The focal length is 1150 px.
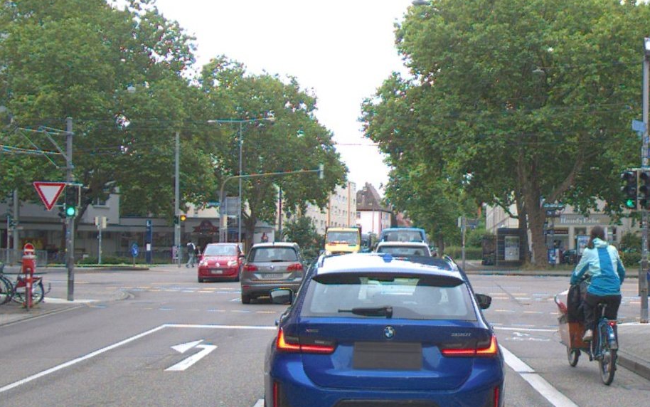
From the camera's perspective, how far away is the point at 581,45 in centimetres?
6221

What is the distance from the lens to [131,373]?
14.4 m

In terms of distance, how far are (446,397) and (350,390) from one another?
652mm

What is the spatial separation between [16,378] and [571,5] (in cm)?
5693

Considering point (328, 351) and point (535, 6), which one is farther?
point (535, 6)

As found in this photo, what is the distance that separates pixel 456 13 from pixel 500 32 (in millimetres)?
4225

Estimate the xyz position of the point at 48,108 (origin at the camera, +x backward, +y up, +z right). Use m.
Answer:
(-81.27, 6.19, -18.97)

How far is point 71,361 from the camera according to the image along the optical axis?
1614cm

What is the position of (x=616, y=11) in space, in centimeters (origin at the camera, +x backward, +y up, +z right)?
(-6367, 1029, 1633)

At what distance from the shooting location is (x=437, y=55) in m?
66.6

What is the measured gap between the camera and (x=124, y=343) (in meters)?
19.3

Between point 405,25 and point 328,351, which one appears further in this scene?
point 405,25

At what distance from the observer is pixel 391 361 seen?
7782 millimetres

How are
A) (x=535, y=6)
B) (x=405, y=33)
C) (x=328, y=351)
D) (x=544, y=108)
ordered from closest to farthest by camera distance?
1. (x=328, y=351)
2. (x=535, y=6)
3. (x=405, y=33)
4. (x=544, y=108)

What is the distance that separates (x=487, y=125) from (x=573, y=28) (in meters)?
7.38

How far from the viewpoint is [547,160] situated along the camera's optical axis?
76869 millimetres

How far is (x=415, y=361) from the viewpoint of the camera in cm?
779

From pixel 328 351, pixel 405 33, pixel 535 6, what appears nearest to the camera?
pixel 328 351

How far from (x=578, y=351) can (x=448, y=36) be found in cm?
5194

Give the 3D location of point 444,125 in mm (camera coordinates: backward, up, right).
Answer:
(-65936, 4292, 6873)

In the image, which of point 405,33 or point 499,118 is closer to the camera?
point 499,118

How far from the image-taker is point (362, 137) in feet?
232

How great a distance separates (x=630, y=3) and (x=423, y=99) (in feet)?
44.9
